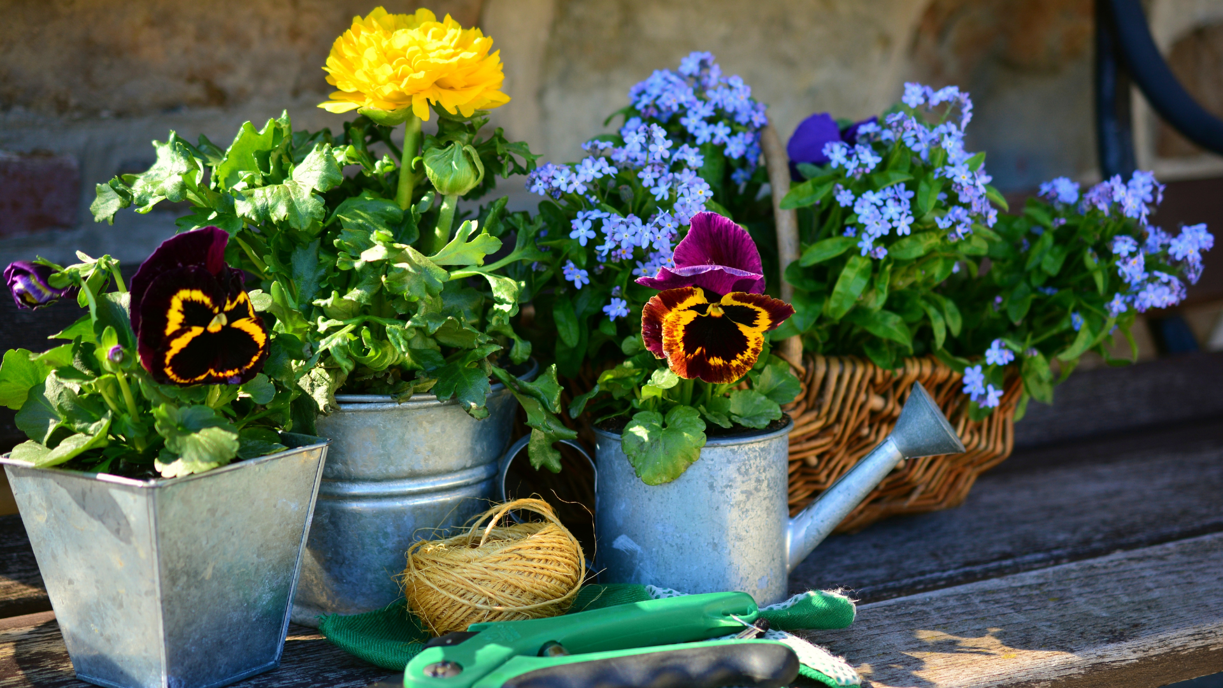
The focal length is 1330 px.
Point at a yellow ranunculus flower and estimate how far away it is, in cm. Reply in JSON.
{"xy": [413, 66], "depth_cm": 63.8}
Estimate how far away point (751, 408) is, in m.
0.697
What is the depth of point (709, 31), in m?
1.062
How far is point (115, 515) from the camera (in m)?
0.583
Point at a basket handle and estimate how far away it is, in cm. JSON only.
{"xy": [783, 225], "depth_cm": 75.7}
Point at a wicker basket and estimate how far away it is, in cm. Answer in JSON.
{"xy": [874, 409], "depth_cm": 80.7}
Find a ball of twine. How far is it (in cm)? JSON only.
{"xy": [495, 571], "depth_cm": 63.9}
